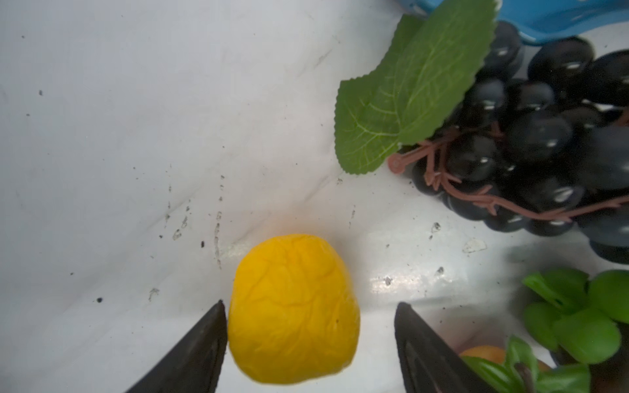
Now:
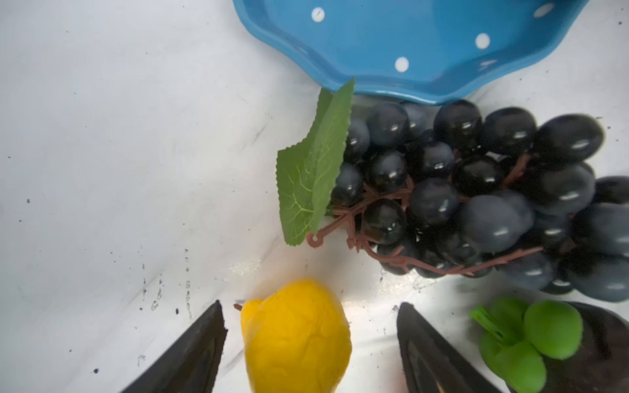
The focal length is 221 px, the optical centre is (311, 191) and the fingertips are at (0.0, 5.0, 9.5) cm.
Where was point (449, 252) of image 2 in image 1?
[539, 197]
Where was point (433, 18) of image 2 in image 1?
out of view
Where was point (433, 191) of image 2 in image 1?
[546, 120]
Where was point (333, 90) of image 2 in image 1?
[430, 9]
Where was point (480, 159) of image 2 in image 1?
[579, 107]
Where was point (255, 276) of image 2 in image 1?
[296, 217]
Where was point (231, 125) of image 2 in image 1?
[293, 43]
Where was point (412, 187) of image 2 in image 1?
[497, 130]
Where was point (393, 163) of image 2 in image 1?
[496, 92]
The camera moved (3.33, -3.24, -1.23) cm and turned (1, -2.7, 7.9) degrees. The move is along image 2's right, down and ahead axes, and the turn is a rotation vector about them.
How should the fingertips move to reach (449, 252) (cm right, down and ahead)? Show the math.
In image 1: (539, 197)
Lens distortion: small
Corrected for the turn = (539, 197) rotated by (-1, 2.7, -7.9) degrees = (560, 167)
Disparity in x = 560 - 449 = 111 px
Pixels from centre = 560 - 311 = 249 px
Depth = (focal length * move right - pixels from centre * move ahead) / disparity = (221 * 3.33 - 249 * (-1.23)) / 111 = (735.93 - (-306.27)) / 111 = 1042.2 / 111 = 9.4 cm
Right of the camera: about 5.9 cm
Down from the camera: about 2.4 cm
Offset = (right, down, depth) - fingertips = (5.9, 2.4, 9.4) - (0.0, 5.0, 9.5) = (5.9, -2.6, -0.1) cm
Between the fingers? no
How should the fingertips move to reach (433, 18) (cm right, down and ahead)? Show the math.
In image 1: out of view, so can't triangulate
Depth: about 11.4 cm
Right of the camera: about 6.3 cm
Down from the camera: about -8.4 cm
Offset = (right, down, depth) - fingertips = (6.3, -8.4, 11.4) - (0.0, 5.0, 9.5) = (6.3, -13.4, 1.9) cm
Between the fingers? no
